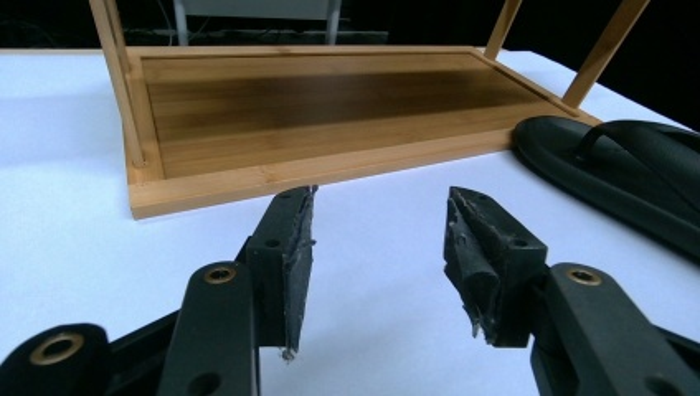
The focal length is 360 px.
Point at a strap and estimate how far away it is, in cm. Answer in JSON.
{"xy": [669, 157], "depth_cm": 23.8}
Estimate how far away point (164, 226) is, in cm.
20.3
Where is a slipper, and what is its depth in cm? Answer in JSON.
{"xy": [623, 164], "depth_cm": 30.0}
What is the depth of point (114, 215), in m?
0.203
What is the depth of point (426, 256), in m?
0.219
